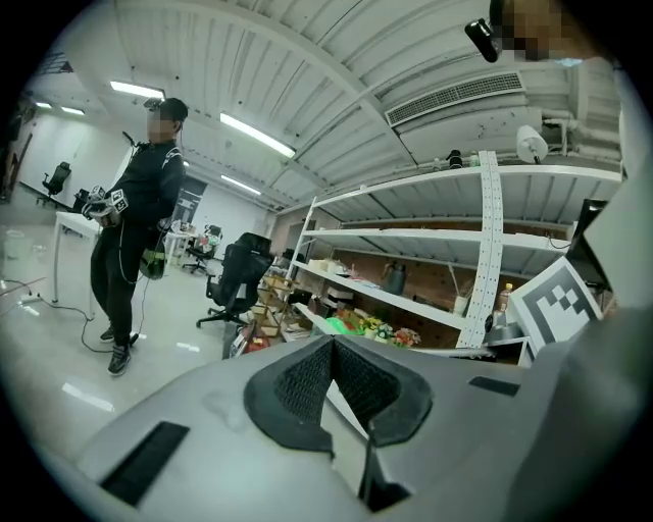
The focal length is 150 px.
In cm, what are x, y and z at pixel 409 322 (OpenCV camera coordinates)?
(74.5, 58.6, 128.7)

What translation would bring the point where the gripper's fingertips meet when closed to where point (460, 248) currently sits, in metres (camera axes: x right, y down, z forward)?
(0.815, -0.127, 0.688)

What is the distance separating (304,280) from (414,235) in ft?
7.809

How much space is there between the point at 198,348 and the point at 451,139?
9.930 feet

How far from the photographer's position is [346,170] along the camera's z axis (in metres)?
2.643

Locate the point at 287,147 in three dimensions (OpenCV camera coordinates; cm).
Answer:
(-59.6, -159.1, 185.3)

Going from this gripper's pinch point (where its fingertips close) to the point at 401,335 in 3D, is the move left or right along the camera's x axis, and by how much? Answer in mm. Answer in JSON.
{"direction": "right", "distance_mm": 488}

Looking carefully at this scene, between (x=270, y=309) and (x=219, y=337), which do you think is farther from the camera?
(x=270, y=309)

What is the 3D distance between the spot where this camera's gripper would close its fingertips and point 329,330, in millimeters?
1171

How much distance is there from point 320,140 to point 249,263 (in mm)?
2092

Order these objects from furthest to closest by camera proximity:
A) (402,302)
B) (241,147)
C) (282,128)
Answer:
(241,147) → (282,128) → (402,302)

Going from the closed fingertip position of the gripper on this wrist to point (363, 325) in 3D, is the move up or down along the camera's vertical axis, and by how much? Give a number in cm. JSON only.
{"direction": "down", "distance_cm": 51.0}

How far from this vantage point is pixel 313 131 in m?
1.866

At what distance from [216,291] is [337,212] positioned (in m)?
1.765

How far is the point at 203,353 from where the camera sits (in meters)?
1.009

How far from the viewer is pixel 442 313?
62.0 cm

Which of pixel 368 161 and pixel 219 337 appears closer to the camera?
pixel 219 337

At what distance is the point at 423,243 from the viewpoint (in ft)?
3.194

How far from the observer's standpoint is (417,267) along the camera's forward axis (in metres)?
1.389

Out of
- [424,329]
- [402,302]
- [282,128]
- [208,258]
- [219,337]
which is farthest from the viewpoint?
[208,258]

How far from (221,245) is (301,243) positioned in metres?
4.068

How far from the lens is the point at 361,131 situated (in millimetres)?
1652

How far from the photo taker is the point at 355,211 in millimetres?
1892

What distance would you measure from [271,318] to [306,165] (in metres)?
2.885

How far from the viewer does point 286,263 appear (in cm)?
323.1

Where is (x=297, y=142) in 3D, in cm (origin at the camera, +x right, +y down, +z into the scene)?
(-53.6, -196.8, 218.1)
